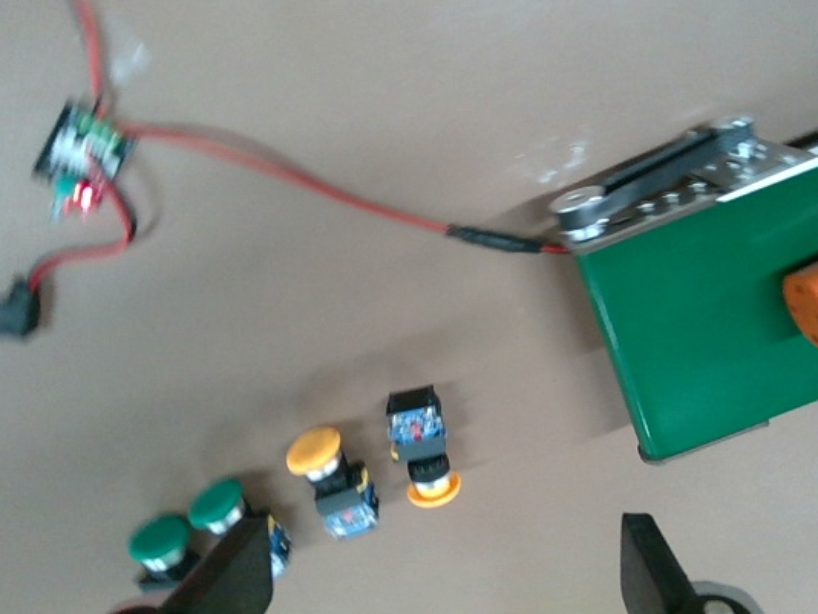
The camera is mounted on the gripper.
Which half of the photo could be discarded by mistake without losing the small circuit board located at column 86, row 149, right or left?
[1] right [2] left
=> [1] right
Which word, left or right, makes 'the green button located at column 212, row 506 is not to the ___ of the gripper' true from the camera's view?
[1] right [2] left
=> [1] right
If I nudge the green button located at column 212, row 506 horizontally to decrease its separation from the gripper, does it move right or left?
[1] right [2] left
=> [1] right
